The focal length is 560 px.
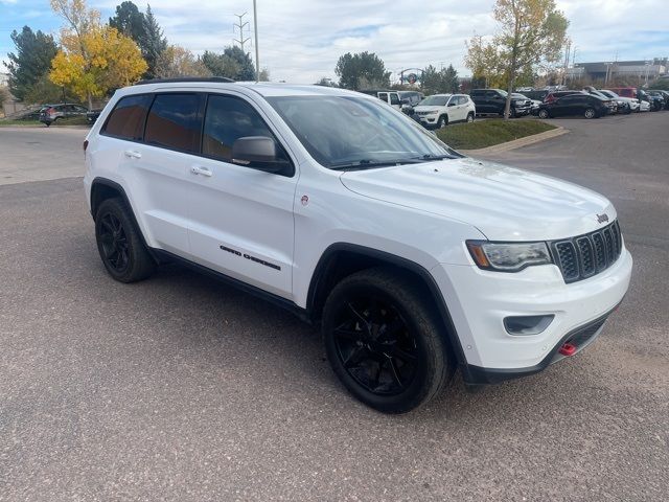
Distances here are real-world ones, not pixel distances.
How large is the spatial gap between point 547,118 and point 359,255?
34664mm

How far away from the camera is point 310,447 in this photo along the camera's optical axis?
287cm

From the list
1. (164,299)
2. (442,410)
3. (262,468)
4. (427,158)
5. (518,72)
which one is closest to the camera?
(262,468)

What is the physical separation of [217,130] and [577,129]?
985 inches

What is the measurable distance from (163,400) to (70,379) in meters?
0.69

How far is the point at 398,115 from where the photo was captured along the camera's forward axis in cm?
454

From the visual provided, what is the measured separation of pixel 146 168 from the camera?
4520 millimetres

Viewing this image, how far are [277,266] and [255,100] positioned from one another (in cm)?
115

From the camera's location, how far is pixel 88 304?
4.70 m

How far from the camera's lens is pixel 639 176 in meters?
11.7

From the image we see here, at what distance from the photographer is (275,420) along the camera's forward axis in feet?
10.1

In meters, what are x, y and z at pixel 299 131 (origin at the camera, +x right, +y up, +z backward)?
(-0.22, 0.77, -3.57)

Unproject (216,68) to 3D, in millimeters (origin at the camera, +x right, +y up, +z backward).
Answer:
(-12509, 19403, -59250)

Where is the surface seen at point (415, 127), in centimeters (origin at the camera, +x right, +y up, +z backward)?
(66, 101, -452)

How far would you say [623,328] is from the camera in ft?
14.1

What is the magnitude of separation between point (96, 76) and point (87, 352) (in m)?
41.4

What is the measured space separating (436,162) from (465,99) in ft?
80.1

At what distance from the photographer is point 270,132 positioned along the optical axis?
3625 millimetres

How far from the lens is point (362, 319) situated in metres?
3.16

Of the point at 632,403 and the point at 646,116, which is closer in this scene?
the point at 632,403

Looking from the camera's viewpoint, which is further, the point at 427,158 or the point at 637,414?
the point at 427,158

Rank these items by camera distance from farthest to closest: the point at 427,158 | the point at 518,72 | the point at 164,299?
the point at 518,72, the point at 164,299, the point at 427,158

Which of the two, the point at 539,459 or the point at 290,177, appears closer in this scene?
the point at 539,459
